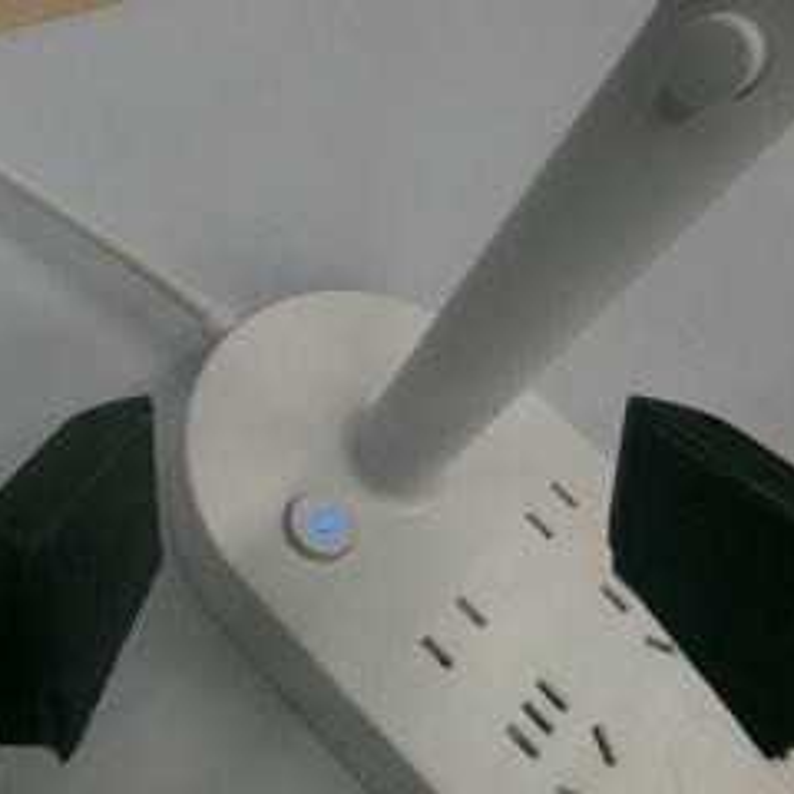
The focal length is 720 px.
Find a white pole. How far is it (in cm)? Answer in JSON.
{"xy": [726, 67], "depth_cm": 7.7}
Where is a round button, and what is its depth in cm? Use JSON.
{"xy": [322, 527], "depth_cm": 15.4}
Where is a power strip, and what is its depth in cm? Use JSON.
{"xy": [464, 653], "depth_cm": 15.1}
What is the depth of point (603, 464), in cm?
19.2
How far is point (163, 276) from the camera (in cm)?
19.7
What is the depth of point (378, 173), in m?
0.28
